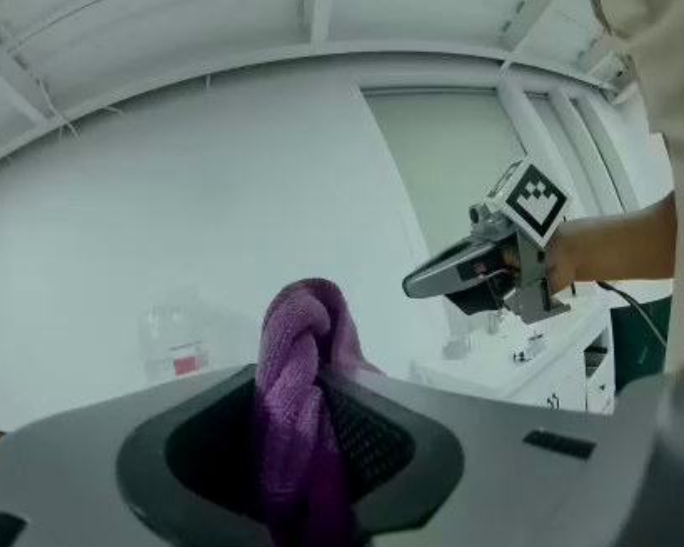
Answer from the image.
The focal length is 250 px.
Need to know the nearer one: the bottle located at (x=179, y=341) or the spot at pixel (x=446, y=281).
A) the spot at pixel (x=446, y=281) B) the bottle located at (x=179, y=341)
A
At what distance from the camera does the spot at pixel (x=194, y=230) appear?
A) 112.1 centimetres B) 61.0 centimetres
A
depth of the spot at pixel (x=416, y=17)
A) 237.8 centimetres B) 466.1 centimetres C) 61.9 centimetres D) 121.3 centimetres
D
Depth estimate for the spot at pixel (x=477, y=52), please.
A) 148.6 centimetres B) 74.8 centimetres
A
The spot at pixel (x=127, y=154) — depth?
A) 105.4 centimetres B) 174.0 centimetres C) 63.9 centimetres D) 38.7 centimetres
A
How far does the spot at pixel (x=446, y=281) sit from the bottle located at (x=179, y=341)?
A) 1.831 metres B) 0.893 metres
B
